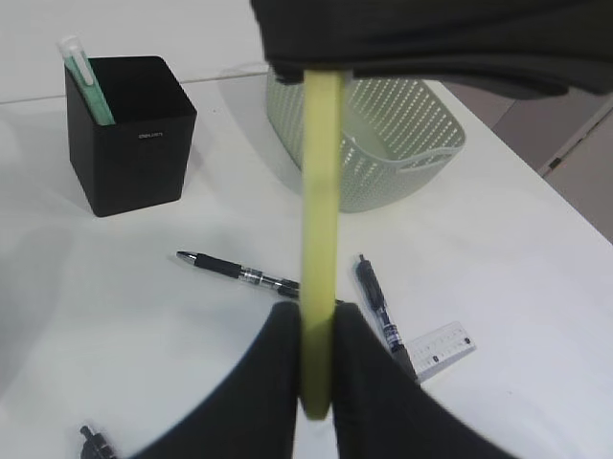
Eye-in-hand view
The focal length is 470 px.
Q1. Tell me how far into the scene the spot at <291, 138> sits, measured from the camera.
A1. 48.1cm

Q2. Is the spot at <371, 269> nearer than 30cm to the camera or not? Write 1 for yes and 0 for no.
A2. 0

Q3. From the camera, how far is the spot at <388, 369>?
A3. 8.6cm

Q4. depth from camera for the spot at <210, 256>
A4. 38.2cm

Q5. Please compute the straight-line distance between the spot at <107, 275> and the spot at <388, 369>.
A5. 31.5cm

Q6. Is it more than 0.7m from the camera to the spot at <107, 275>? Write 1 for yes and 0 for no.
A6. 0

